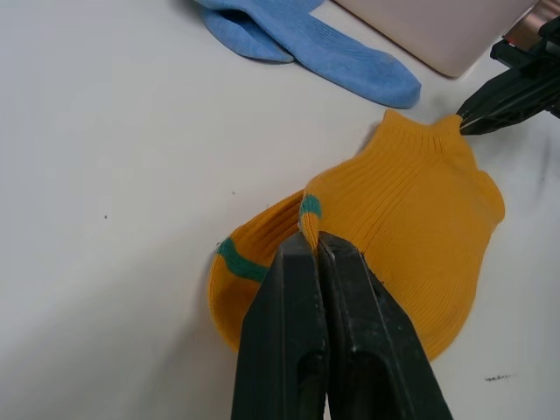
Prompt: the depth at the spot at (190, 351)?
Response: 11.6 centimetres.

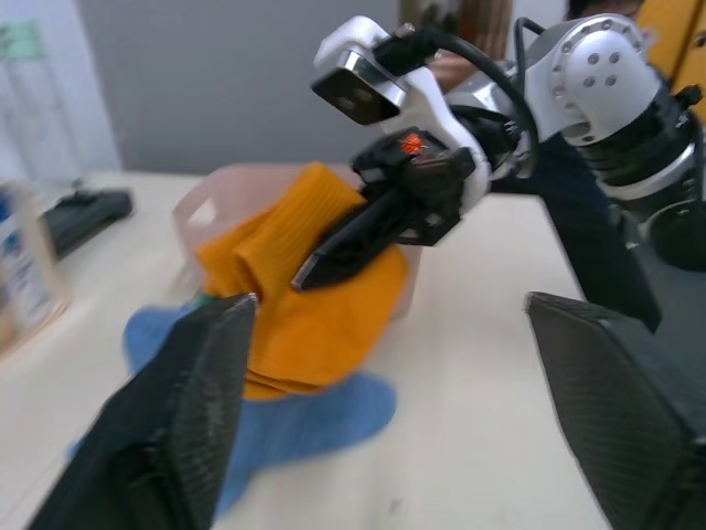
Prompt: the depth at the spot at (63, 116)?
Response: 61.9 centimetres.

